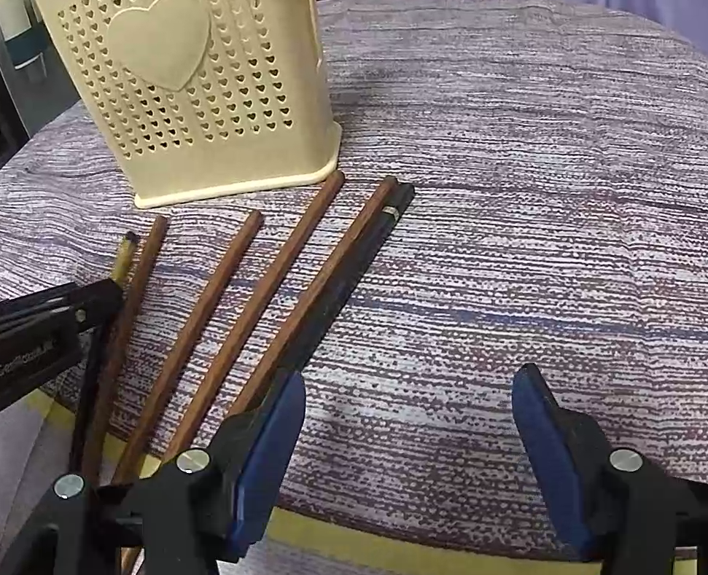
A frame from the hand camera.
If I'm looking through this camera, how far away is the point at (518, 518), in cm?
11.3 cm
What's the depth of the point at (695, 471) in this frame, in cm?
10.4 cm
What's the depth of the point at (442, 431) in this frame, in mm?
137 mm
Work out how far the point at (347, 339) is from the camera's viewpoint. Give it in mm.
168 mm
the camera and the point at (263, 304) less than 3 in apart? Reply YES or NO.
NO
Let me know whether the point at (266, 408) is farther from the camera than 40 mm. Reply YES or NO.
YES
